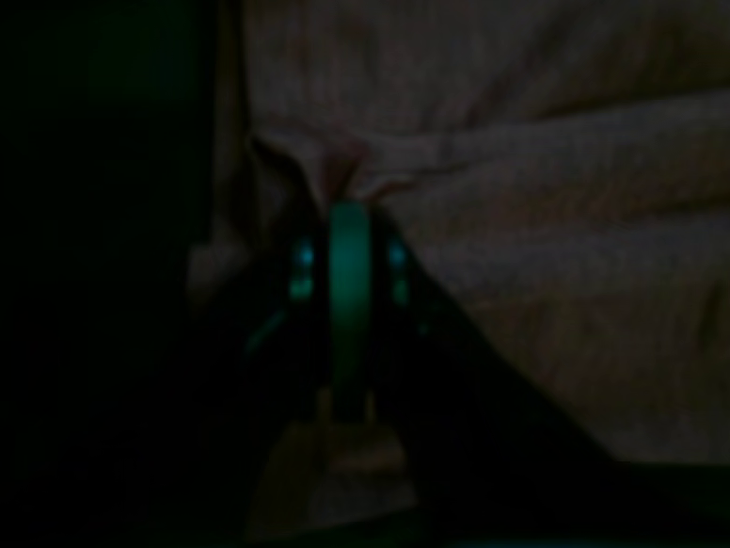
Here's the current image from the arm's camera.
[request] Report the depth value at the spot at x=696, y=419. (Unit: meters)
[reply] 0.17 m.
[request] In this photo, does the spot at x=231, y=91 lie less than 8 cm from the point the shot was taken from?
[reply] No.
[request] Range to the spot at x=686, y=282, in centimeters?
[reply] 15 cm.
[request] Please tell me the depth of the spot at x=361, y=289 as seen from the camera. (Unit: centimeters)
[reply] 9 cm.
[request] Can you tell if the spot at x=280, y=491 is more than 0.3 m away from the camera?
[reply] No.
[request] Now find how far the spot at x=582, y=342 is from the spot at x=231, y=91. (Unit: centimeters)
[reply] 12 cm.
